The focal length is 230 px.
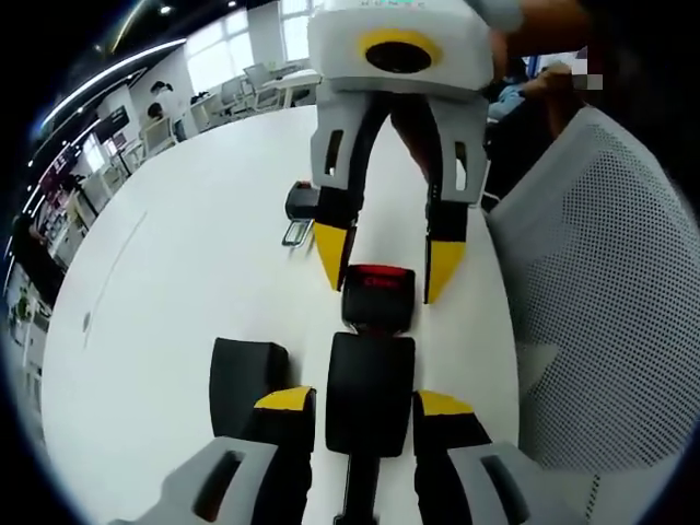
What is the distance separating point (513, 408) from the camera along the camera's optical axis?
128 mm

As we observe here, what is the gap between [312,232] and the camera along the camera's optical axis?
223mm

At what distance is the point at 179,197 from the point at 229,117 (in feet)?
10.966

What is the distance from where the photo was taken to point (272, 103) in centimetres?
174.7

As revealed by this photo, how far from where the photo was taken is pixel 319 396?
144mm

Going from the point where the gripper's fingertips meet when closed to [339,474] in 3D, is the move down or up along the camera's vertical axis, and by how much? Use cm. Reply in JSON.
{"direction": "down", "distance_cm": 7.3}

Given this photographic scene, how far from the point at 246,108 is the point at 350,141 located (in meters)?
3.564

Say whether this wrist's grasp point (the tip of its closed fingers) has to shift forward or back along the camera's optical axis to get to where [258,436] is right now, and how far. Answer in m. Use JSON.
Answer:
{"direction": "back", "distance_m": 0.056}

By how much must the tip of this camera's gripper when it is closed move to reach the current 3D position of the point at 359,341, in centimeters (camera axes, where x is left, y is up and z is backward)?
(0.4, 2.1, -1.7)

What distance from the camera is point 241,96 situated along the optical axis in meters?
2.188

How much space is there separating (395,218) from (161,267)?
28.8 cm

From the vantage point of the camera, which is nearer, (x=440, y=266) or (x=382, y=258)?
(x=440, y=266)

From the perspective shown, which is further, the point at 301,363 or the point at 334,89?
the point at 301,363

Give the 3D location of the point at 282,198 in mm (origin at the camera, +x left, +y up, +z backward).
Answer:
(92, 95, -256)

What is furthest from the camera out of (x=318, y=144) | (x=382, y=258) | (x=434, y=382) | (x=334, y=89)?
(x=382, y=258)

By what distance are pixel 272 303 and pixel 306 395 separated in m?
0.106

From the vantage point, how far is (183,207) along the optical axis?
27.1cm

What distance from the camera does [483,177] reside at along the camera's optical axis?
0.108 metres

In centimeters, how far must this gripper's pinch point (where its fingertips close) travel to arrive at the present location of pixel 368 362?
1.5

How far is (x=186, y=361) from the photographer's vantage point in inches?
6.08

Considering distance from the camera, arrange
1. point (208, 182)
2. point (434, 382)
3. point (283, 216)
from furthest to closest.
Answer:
point (208, 182), point (283, 216), point (434, 382)

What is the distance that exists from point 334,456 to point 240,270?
17.9 cm

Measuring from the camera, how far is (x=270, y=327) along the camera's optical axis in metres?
0.172

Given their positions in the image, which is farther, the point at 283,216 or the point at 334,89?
the point at 283,216

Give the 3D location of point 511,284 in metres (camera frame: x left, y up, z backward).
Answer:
(-0.158, -0.007, -0.205)

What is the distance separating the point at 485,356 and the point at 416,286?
3.19 inches

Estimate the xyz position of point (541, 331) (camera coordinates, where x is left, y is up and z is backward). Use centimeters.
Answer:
(-16.7, -5.0, -16.1)
